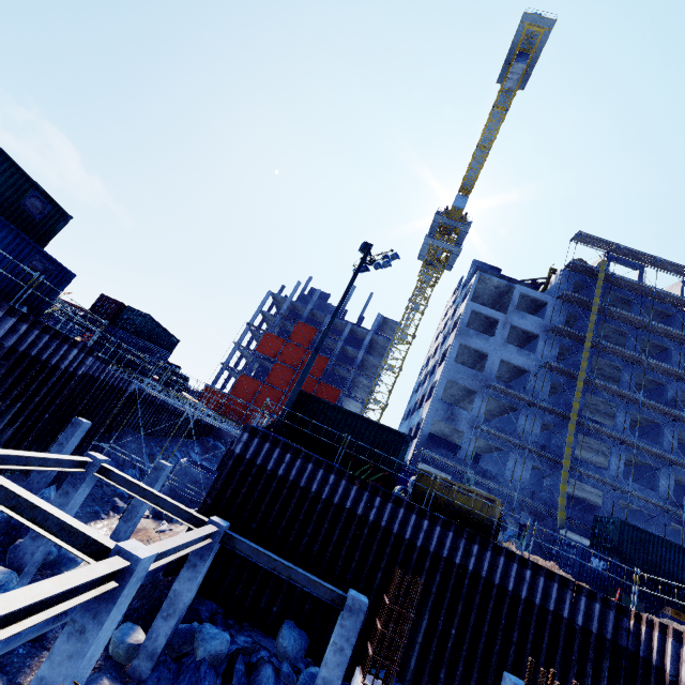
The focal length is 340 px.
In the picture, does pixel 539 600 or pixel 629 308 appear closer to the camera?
pixel 539 600

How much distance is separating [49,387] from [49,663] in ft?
38.6

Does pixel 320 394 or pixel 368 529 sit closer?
pixel 368 529

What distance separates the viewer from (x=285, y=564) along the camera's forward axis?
10.9 m

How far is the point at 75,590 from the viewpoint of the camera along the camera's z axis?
17.4 ft

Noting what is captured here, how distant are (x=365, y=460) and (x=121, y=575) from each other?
10389 millimetres

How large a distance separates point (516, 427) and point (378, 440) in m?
20.3

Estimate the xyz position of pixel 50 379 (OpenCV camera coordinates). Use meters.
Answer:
(-12.00, 1.52, 14.09)

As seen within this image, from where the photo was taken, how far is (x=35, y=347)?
13.0 m

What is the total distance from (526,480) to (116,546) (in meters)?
30.6

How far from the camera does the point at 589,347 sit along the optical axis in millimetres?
30516

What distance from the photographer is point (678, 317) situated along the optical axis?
113 feet

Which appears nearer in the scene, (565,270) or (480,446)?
(480,446)

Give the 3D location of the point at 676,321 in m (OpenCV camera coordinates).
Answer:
(33.42, -2.09, 34.22)

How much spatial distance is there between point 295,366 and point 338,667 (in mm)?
46437

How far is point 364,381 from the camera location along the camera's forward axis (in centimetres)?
5812

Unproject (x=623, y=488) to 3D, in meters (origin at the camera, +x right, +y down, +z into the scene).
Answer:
(21.99, 11.44, 26.81)

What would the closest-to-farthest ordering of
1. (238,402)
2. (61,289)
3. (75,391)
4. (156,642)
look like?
(156,642) < (61,289) < (75,391) < (238,402)

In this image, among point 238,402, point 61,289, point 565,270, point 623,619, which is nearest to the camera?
point 623,619

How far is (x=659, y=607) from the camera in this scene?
2175 cm

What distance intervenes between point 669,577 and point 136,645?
1172 inches

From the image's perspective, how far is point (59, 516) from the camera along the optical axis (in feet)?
22.4

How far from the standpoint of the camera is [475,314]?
3597 cm
